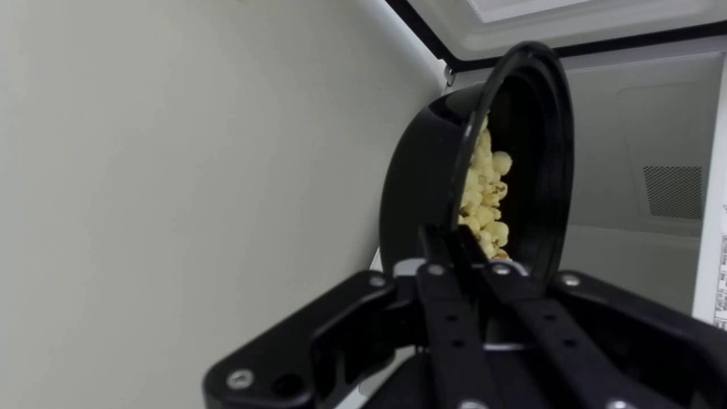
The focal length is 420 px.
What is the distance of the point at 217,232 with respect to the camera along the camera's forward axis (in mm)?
306

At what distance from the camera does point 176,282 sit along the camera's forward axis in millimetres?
286

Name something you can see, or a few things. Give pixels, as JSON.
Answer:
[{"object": "black bowl", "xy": [423, 176]}]

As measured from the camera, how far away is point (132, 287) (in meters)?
0.265

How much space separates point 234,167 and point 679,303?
62.1 centimetres

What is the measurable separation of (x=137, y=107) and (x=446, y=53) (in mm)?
332

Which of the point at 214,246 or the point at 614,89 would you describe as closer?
the point at 214,246

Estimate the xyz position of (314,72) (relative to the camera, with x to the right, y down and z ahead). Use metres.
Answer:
(-0.044, -0.115, 0.361)

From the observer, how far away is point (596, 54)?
0.389 m

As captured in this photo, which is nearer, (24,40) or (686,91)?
(24,40)

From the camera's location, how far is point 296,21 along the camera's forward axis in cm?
34.1

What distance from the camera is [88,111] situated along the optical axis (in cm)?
23.8

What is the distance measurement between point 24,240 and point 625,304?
273 millimetres

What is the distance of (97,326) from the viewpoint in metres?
0.252

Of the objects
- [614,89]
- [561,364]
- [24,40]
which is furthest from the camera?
[614,89]

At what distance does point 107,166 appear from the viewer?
0.810 ft

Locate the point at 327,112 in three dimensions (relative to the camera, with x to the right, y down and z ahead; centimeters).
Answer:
(-3.5, -8.5, 37.8)

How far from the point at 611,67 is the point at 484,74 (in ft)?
0.417
